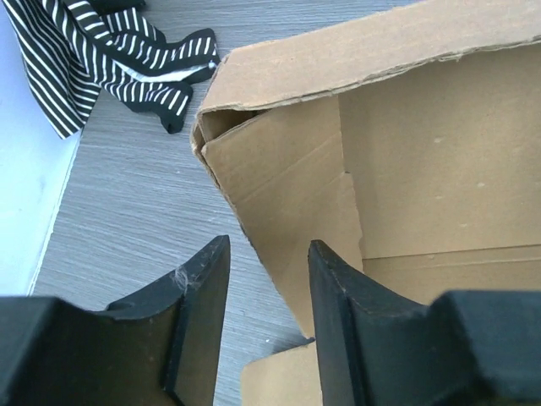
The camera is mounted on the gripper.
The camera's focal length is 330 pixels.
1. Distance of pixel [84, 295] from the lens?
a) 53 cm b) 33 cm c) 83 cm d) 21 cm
b) 33 cm
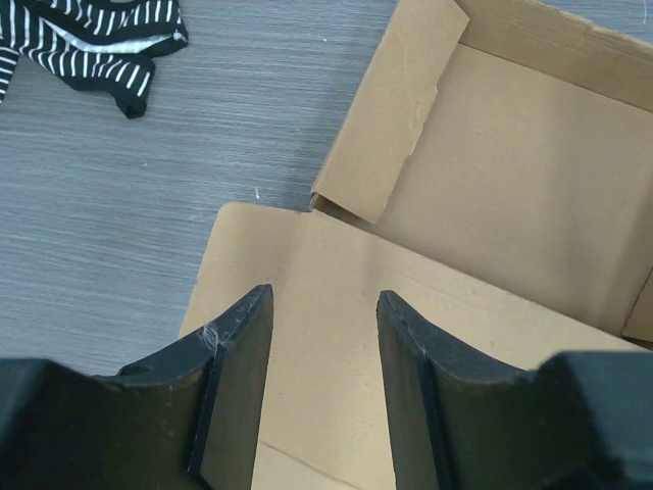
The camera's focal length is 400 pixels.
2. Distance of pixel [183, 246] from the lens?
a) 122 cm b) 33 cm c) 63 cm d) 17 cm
b) 33 cm
